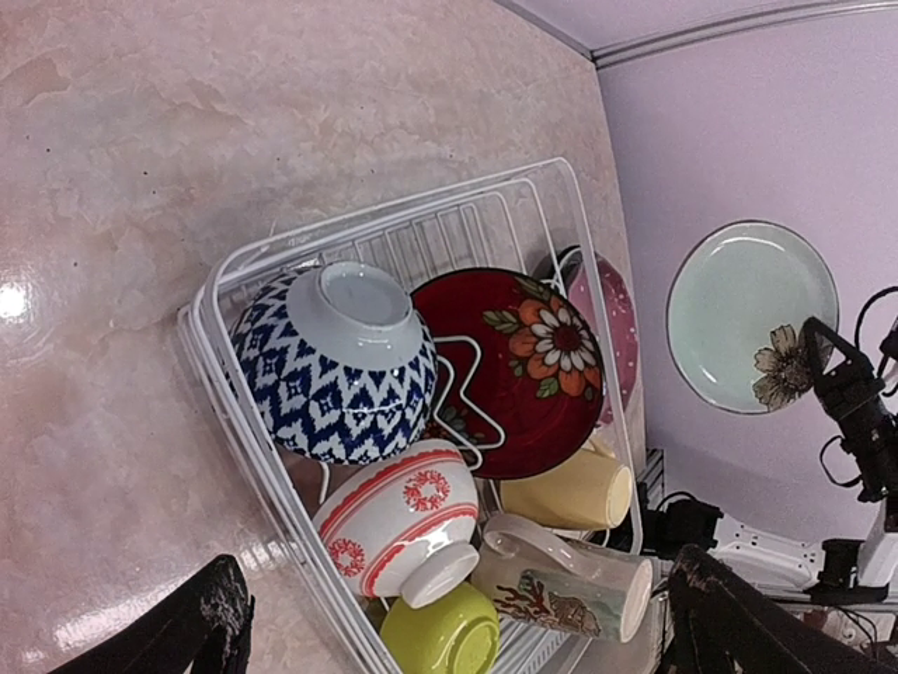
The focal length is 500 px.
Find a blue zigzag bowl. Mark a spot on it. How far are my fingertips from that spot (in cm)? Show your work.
Where the fingertips would meet: at (456, 583), depth ≈ 9.4 cm
Blue zigzag bowl: at (334, 351), depth ≈ 20.7 cm
Ahead = object depth − fingertip depth = 20.7 − 9.4 = 11.3 cm
Right of the fingertips ≈ -5.0 cm
Down from the fingertips ≈ -4.5 cm
Distance = √(ahead² + right² + down²) = √(11.3² + (-5.0)² + (-4.5)²) = 13.2 cm
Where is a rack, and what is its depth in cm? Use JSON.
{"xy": [487, 221], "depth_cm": 47.6}
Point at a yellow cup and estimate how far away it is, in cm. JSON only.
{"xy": [584, 492], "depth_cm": 39.2}
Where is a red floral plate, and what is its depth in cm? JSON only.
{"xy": [538, 385], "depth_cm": 32.2}
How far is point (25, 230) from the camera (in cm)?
18.5
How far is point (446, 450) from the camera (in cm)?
27.0
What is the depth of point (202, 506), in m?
0.258
